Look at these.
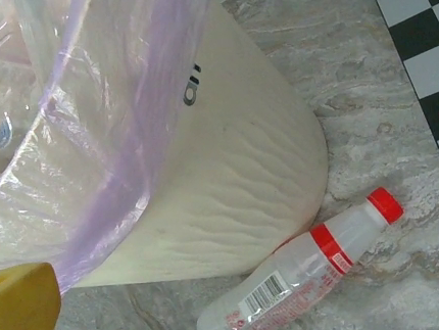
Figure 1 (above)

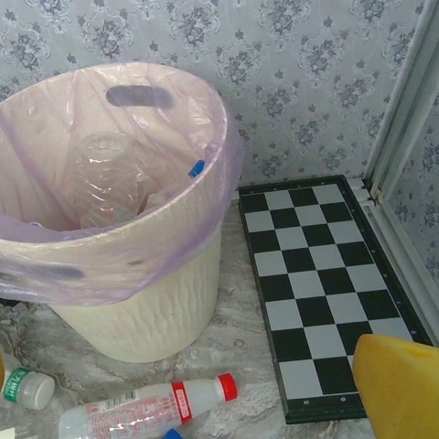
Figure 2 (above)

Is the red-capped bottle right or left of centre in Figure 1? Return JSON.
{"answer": "right"}
